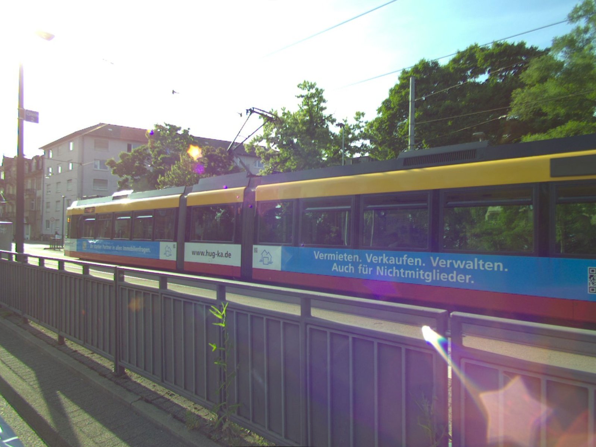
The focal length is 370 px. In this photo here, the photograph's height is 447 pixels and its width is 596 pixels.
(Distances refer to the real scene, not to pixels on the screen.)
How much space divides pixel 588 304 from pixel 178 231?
37.5 ft

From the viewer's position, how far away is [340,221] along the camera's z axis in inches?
474

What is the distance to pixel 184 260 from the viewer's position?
12.8 meters

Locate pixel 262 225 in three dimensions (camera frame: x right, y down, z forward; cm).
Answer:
(-103, 5, 1069)

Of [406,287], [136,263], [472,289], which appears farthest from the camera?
[136,263]

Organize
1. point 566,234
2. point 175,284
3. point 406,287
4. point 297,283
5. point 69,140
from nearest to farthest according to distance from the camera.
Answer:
point 566,234, point 406,287, point 297,283, point 175,284, point 69,140

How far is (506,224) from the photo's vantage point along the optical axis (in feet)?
22.7

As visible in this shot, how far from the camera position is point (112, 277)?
13.0 m

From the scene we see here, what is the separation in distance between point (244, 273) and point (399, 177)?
209 inches

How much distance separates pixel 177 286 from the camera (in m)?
11.3

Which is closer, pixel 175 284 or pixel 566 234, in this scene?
pixel 566 234

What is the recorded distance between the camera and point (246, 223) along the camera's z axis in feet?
36.4

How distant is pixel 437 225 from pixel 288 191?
4022 mm

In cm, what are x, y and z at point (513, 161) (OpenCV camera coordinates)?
(386, -108, 693)

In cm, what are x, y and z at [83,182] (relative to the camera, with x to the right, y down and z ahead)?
(-3128, -579, 5230)

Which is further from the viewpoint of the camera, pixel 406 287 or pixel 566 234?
pixel 406 287

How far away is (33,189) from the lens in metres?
64.6

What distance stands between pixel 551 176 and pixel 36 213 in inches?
2962

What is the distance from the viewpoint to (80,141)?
52207 mm

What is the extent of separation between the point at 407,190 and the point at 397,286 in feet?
6.57

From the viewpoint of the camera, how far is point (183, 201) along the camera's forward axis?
1318 cm

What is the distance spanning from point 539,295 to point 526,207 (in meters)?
1.47

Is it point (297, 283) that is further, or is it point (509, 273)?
point (297, 283)
